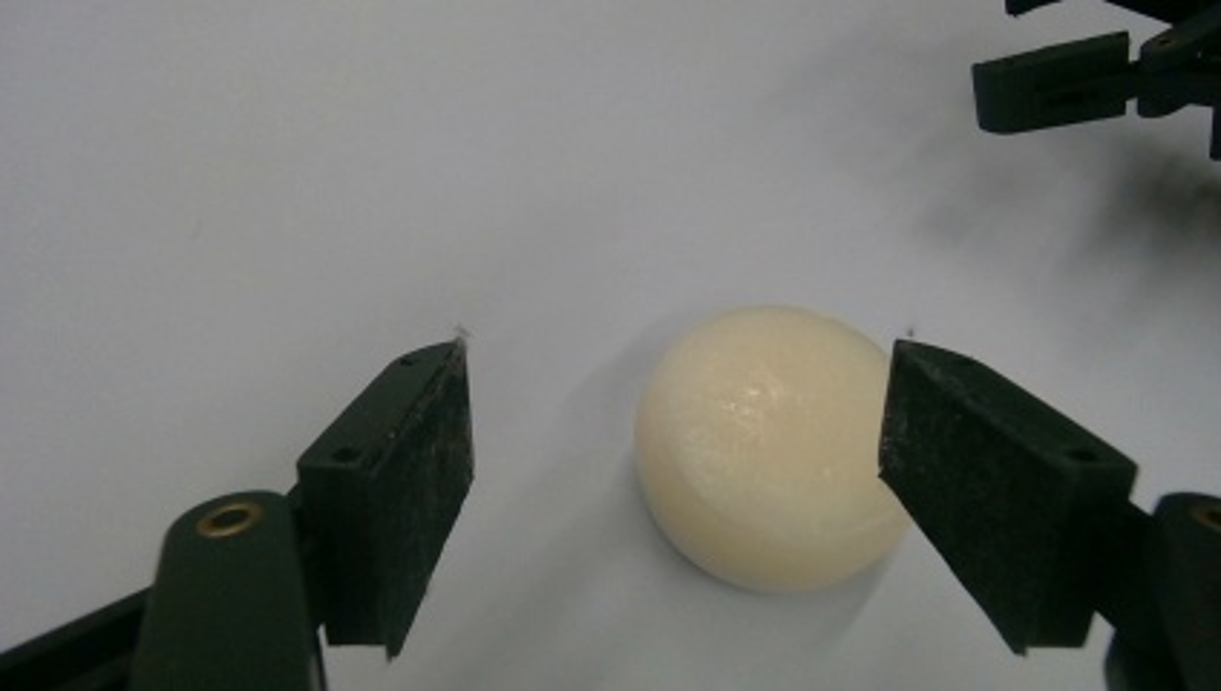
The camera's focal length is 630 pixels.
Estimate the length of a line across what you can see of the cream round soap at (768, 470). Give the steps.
True size ~ 6.7 cm
Edges: (748, 308), (784, 591)
Apparent size = sqrt((784 - 748)**2 + (591 - 308)**2) = 285 px
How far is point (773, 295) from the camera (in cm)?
20.6
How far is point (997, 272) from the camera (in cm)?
21.8
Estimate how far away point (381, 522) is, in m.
0.07
